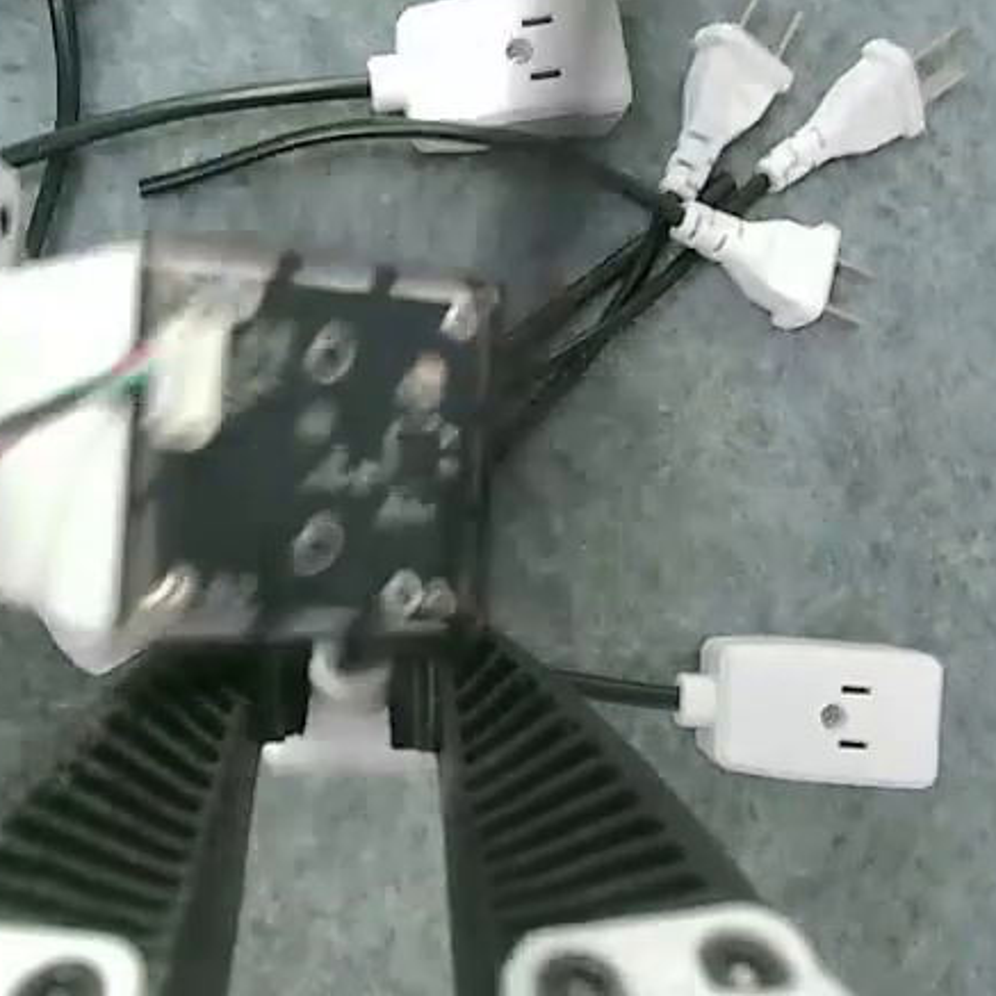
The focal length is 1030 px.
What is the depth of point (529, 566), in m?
0.244
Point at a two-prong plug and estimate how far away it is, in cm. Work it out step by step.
Location: (735, 83)
Endpoints: (691, 65), (757, 121)
Apparent span = sqrt((757 - 691)^2 + (121 - 65)^2) = 87 px
Real span: about 2.1 cm
Depth = focal length * real span / apparent span = 1030 * 2.1 / 87 = 24.9 cm
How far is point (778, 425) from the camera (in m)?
0.256
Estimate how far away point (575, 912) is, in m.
0.082
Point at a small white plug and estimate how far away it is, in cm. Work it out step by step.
Location: (785, 709)
Endpoints: (681, 700), (940, 721)
Apparent span = sqrt((940 - 681)^2 + (721 - 700)^2) = 260 px
Real span: about 5.7 cm
Depth = focal length * real span / apparent span = 1030 * 5.7 / 260 = 22.6 cm
